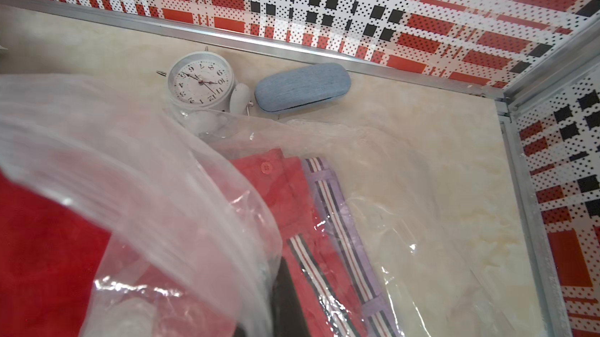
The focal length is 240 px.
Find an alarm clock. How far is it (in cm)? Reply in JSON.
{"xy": [204, 86], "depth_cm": 38.0}
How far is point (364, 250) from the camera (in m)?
0.303
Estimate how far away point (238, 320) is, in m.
0.067
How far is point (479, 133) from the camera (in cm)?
41.7
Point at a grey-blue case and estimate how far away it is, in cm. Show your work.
Pixel: (302, 87)
Endpoints: (255, 98), (349, 77)
Apparent span = √((349 − 255)² + (98 − 77)²) = 96 px
Real span ≈ 17.1 cm
Distance = focal length × real span ÷ apparent span = 240 × 17.1 ÷ 96 = 42.8 cm
